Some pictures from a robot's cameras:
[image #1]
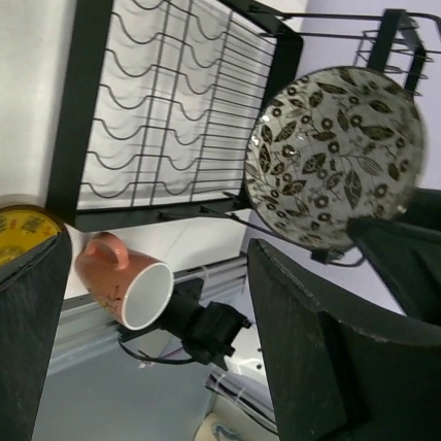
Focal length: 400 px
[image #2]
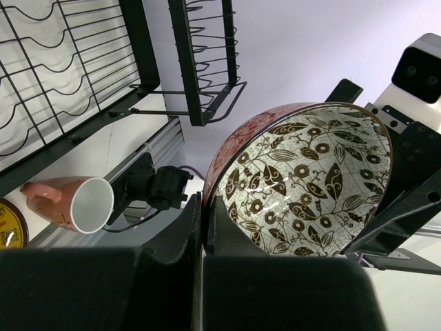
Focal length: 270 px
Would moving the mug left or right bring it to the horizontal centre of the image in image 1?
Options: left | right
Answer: right
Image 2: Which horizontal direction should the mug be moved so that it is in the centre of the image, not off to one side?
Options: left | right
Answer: right
